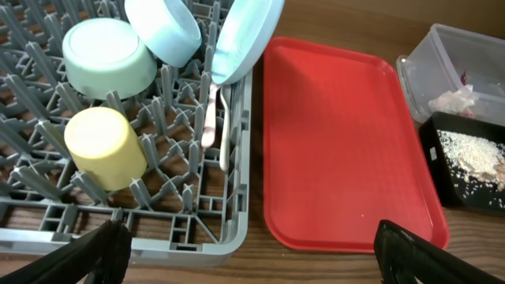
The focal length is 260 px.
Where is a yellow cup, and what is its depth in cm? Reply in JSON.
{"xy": [100, 136], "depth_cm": 24.2}
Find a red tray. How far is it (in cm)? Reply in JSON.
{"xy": [348, 178], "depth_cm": 41.8}
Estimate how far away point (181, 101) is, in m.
0.411
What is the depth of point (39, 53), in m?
0.321
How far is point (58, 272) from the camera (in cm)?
6.2
